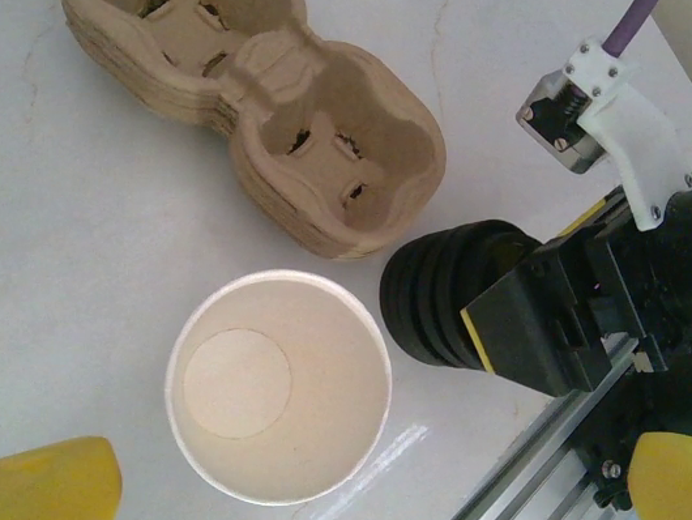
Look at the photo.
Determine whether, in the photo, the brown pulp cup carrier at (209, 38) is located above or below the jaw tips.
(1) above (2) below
(1) above
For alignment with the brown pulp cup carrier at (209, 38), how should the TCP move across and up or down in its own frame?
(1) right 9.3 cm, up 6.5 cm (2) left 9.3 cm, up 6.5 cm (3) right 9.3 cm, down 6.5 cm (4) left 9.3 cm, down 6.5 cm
(2) left 9.3 cm, up 6.5 cm
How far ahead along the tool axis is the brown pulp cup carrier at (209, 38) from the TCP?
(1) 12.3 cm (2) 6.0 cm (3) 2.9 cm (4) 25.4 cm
(4) 25.4 cm
